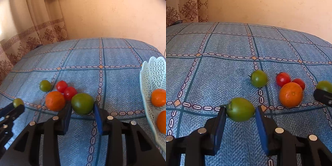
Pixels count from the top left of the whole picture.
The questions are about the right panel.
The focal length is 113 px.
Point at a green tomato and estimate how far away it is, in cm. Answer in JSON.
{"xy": [240, 109], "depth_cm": 11.1}
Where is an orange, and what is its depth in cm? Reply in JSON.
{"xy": [291, 94], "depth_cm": 15.1}
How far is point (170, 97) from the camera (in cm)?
15.2
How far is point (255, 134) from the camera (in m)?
0.132
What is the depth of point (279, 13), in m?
0.885
